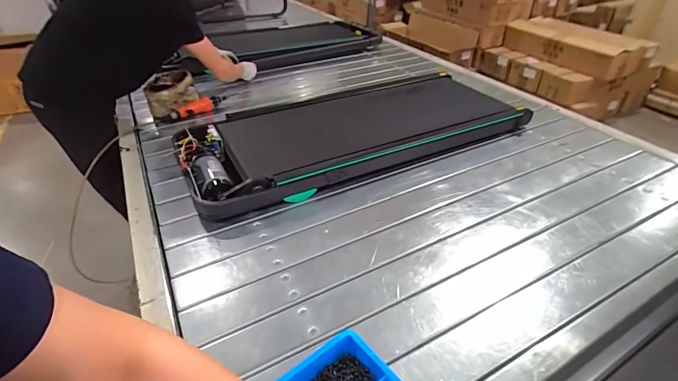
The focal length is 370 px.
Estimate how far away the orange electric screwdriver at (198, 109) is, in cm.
145.2
